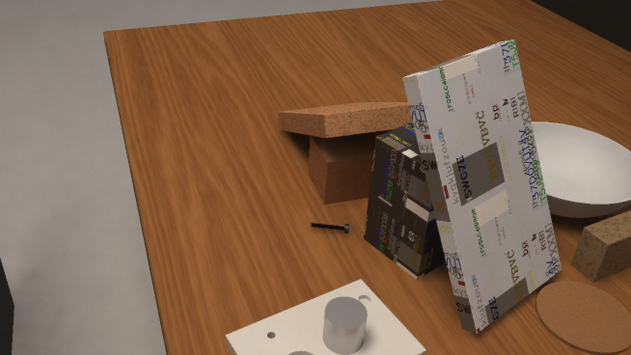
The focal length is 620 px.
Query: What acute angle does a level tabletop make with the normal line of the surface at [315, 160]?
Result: 0 degrees
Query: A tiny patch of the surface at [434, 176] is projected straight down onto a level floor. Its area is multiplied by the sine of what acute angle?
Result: 1 degree
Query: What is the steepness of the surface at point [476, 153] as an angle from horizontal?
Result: 62 degrees
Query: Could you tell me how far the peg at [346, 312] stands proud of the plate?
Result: 3 cm
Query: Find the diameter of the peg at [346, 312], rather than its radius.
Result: 4 cm
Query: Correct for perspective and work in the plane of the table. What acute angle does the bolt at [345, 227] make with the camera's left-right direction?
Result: 6 degrees
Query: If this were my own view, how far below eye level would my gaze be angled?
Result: 35 degrees
